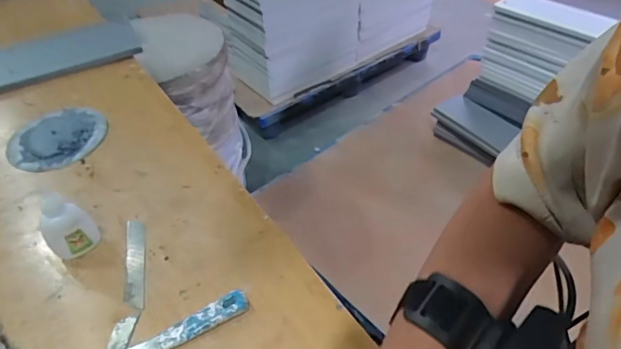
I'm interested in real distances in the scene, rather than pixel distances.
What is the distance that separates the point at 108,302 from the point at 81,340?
1.44 inches

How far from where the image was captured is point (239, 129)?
1.23m

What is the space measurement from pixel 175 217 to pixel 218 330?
5.37 inches

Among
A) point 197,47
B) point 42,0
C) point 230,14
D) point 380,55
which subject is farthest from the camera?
point 380,55

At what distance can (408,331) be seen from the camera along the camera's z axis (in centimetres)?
26.4

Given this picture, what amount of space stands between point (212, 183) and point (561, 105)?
344mm

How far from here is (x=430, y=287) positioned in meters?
0.28

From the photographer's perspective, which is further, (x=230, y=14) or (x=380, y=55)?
(x=380, y=55)

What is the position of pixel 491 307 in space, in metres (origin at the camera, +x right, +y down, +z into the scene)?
(0.109, 0.080, 0.270)

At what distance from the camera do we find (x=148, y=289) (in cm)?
40.3

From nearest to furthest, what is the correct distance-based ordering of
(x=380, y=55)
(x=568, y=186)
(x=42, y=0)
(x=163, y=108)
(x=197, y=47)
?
(x=568, y=186), (x=163, y=108), (x=42, y=0), (x=197, y=47), (x=380, y=55)

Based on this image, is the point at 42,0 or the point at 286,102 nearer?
the point at 42,0

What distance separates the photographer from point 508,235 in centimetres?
27.7

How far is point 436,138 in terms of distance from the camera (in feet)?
4.81

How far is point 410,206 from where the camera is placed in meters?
1.34

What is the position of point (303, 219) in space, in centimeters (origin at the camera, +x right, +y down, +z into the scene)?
(-2.1, 12.8, 126.0)

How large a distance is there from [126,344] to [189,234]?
0.379 feet

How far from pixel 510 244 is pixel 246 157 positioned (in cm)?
109.0

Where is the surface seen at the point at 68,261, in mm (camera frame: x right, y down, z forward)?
(-232, 83, 425)

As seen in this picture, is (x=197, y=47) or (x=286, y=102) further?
(x=286, y=102)

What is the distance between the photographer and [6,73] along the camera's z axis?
2.066ft

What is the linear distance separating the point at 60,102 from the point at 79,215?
0.865 ft

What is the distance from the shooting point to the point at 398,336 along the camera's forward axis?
27.0cm
